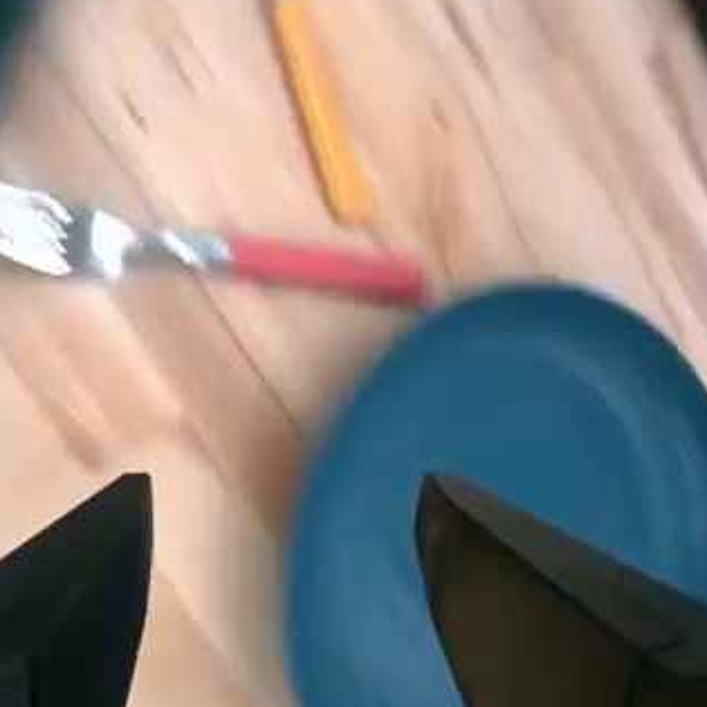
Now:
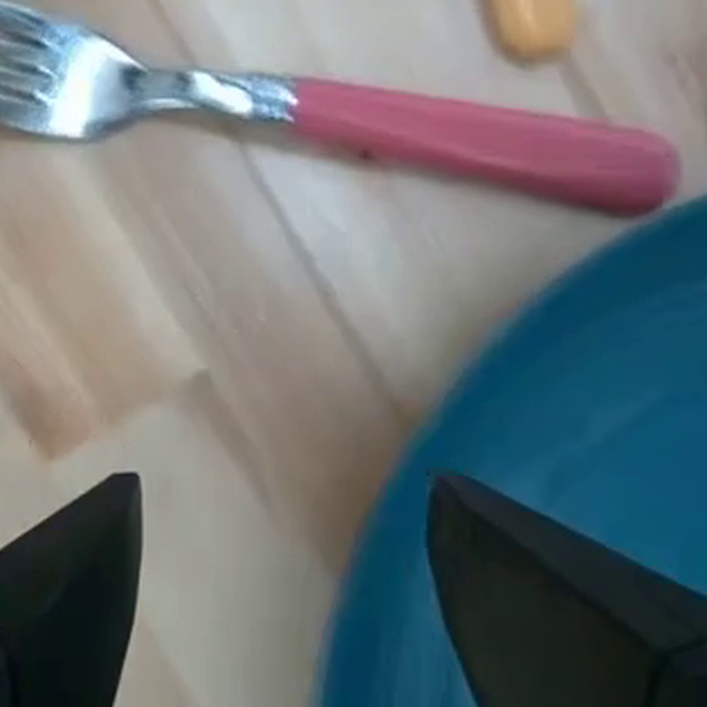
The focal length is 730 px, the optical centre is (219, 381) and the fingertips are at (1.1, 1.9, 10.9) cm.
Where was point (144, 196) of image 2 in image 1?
[144, 312]
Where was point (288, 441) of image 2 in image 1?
[239, 453]
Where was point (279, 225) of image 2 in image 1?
[223, 326]
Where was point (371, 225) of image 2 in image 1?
[274, 322]
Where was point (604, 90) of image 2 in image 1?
[388, 238]
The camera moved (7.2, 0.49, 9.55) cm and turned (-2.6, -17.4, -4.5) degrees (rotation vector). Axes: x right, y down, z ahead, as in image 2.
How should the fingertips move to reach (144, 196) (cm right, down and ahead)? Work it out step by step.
In image 1: (144, 312)
Lens distortion: small
With the camera's turn undone = (144, 312) rotated by (2.6, 17.4, 4.5) degrees = (375, 280)
Parallax in x = 375 - 144 = 231 px
Pixels from centre = 375 - 219 = 156 px
Depth = (focal length * move right - pixels from centre * move ahead) / parallax = (730 * 7.2 - 156 * 9.55) / 231 = (5256 - 1489.8) / 231 = 3766.2 / 231 = 16.3 cm
Right of the camera = (x - centre x) * depth / focal length = (144 - 219) * 16.3 / 730 = -1.7 cm
Down from the camera = (y - centre y) * depth / focal length = (196 - 381) * 16.3 / 730 = -4.1 cm
Offset = (right, down, depth) - fingertips = (-1.7, -4.1, 16.3) - (1.1, 1.9, 10.9) = (-2.8, -6.0, 5.4) cm
If I closed now, would that point be between the fingertips? no
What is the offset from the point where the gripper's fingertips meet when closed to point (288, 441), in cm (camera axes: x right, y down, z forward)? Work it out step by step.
In image 1: (239, 453)
Lens distortion: small
With the camera's turn undone = (239, 453) rotated by (2.6, 17.4, 4.5) degrees = (464, 433)
Parallax in x = 464 - 288 = 176 px
Pixels from centre = 464 - 219 = 245 px
Depth = (focal length * move right - pixels from centre * move ahead) / parallax = (730 * 7.2 - 245 * 9.55) / 176 = (5256 - 2339.75) / 176 = 2916.25 / 176 = 16.6 cm
Right of the camera = (x - centre x) * depth / focal length = (288 - 219) * 16.6 / 730 = 1.6 cm
Down from the camera = (y - centre y) * depth / focal length = (441 - 381) * 16.6 / 730 = 1.4 cm
Offset = (right, down, depth) - fingertips = (1.6, 1.4, 16.6) - (1.1, 1.9, 10.9) = (0.5, -0.5, 5.7) cm
If I closed now, would that point be between the fingertips? no
